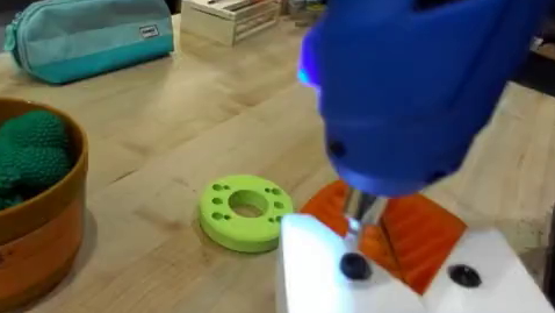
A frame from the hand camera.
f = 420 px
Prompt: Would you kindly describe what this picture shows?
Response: A blurry blue object with a metal part is close to the camera above a wooden table, which also holds a light green disc with holes, a teal zip pouch and an orange-brown pot with something green and bumpy in it.

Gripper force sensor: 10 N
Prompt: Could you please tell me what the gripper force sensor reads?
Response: 10 N

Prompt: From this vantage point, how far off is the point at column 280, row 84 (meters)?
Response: 0.614 m

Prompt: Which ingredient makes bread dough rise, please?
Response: Yeast

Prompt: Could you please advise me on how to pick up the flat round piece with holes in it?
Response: Grip it gently by its outer edge.

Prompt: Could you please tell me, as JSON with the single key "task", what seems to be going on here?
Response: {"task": "holding or moving a blue object above a table"}

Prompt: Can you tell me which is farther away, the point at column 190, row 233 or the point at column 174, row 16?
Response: The point at column 174, row 16

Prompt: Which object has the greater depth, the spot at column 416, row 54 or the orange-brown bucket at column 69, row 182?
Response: The orange-brown bucket

